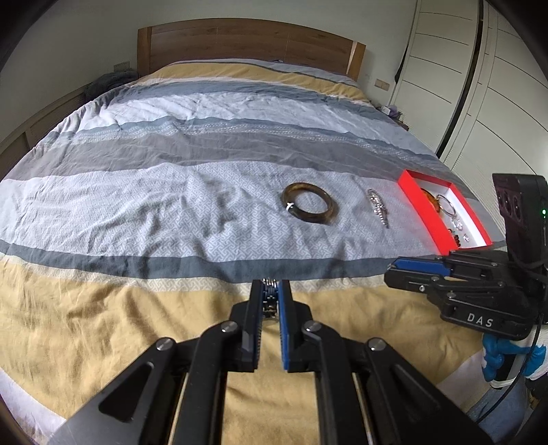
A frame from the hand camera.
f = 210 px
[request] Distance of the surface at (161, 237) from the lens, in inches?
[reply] 8.3 in
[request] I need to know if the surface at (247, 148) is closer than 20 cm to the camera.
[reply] No
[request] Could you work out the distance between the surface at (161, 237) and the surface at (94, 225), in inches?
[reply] 4.3 in
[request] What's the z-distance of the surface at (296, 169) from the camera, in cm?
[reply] 33.4 cm
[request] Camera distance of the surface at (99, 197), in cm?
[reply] 23.5 cm
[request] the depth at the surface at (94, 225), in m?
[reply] 0.202 m
